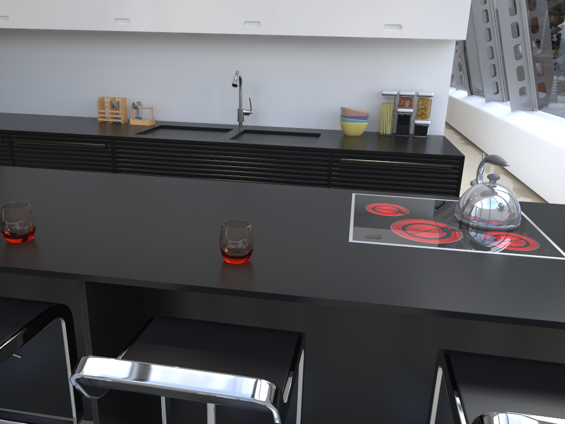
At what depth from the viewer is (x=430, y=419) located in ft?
4.11

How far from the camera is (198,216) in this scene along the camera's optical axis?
1.69m

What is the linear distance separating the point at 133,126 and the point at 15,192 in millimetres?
1800

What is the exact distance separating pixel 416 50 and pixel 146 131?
2.02m

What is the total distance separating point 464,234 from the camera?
1.59m

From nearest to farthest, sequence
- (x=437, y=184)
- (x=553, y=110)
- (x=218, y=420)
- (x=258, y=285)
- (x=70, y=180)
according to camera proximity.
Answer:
(x=258, y=285), (x=218, y=420), (x=70, y=180), (x=437, y=184), (x=553, y=110)

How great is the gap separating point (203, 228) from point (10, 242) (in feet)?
1.83

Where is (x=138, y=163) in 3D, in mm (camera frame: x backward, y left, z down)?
(-3248, 958, -324)

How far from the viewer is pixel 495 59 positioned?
8266mm

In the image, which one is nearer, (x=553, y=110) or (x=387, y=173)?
(x=387, y=173)

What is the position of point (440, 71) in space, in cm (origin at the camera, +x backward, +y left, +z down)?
(-354, -114, -102)

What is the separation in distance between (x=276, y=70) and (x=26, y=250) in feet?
8.91

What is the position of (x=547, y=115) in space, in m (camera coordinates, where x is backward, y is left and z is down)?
(-6.43, -3.49, -1.27)

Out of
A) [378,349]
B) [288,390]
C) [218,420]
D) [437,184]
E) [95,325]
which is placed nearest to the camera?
[288,390]

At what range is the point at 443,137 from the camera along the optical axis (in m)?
3.55

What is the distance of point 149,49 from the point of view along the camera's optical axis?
382 cm

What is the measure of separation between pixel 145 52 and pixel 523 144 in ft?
14.5

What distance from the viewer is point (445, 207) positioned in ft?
6.16

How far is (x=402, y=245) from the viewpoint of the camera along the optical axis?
1481mm

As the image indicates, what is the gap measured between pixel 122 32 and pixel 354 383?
3.18m

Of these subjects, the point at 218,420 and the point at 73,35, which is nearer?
the point at 218,420

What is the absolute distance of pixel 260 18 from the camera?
3294 millimetres

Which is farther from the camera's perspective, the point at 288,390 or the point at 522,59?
the point at 522,59
